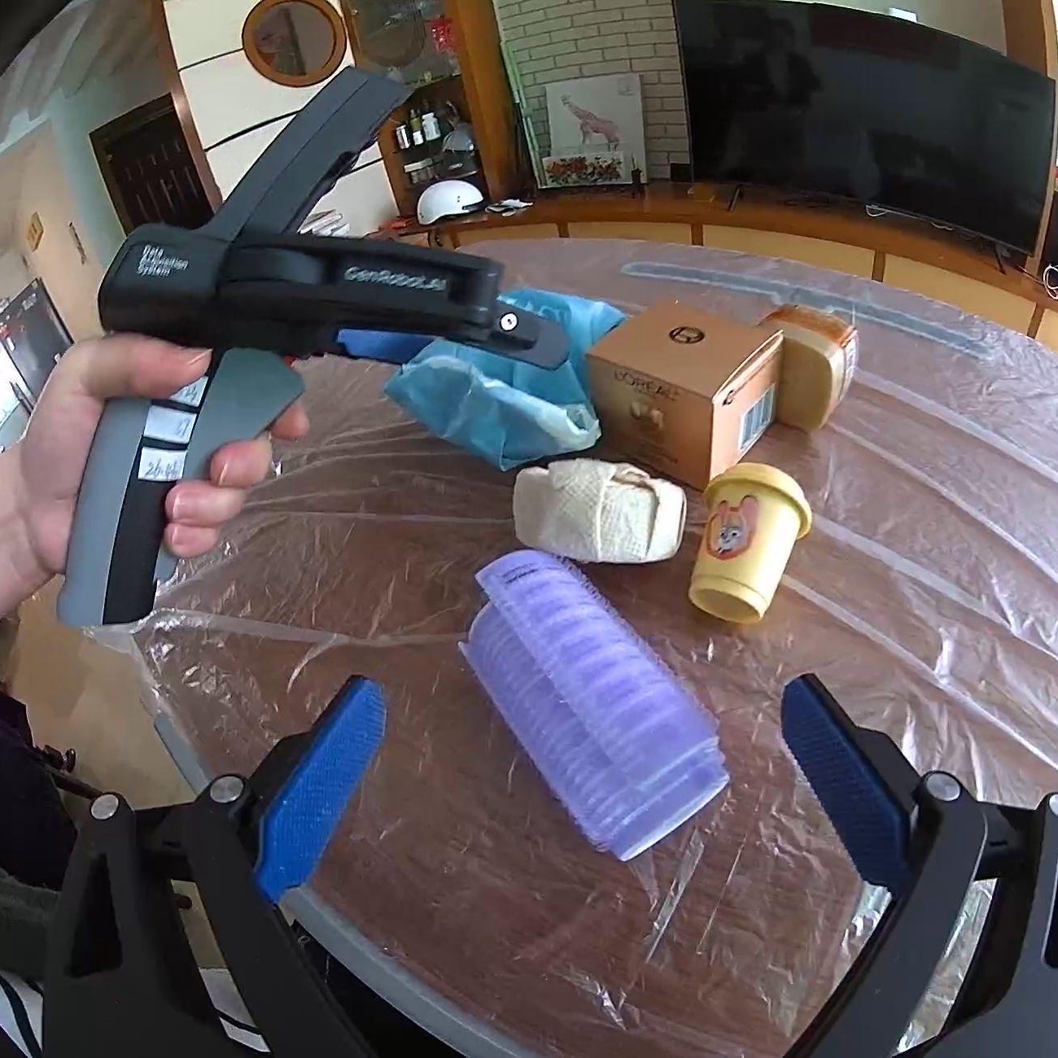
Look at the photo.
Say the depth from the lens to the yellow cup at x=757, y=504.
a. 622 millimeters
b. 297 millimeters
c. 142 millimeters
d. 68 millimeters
c
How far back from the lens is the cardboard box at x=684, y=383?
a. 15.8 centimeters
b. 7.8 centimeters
a
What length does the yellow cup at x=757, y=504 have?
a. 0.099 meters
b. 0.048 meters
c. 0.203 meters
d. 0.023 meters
b
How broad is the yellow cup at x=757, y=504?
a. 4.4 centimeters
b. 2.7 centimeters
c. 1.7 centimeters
b
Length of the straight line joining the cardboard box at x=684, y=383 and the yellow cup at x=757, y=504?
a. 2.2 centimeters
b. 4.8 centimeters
b
